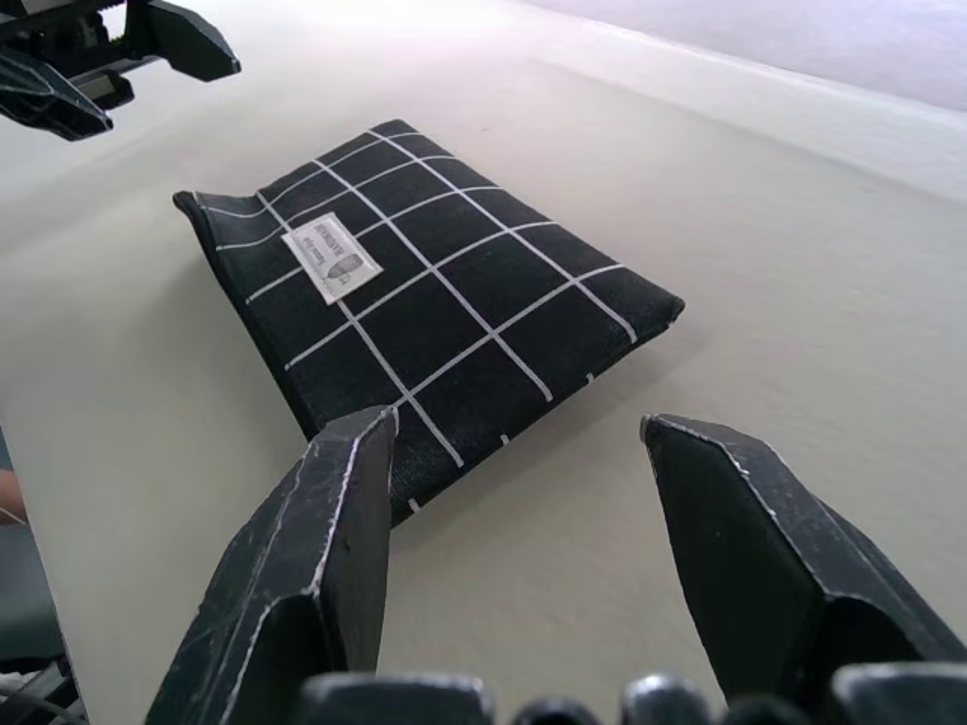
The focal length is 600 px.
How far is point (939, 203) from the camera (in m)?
0.224
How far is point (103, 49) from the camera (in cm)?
26.4
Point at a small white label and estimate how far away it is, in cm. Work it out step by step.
Position in the image: (337, 263)
Endpoints: (307, 271), (354, 239)
Size in the image = √((354 - 307)² + (271 - 239)²) = 57 px
Real size ≈ 2.4 cm
Distance from the camera = focal length · real size / size in the image = 600 · 2.4 / 57 = 25.3 cm
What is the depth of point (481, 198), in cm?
25.4
